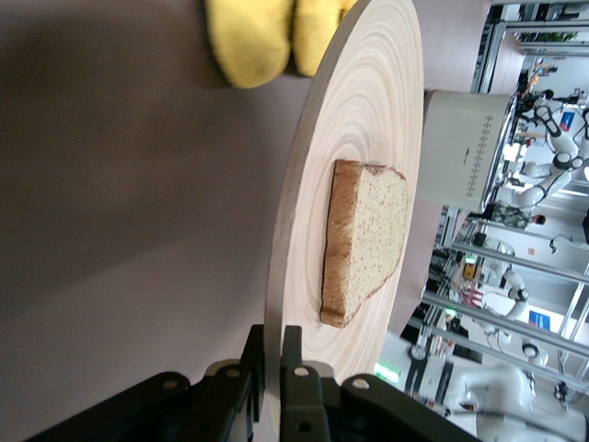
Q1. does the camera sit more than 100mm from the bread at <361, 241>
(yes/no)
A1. yes

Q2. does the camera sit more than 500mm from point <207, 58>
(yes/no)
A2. no

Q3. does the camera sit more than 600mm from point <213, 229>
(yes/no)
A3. no

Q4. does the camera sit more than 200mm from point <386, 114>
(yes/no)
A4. yes

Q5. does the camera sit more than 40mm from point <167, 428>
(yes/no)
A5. yes

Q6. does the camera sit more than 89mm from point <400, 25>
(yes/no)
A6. yes

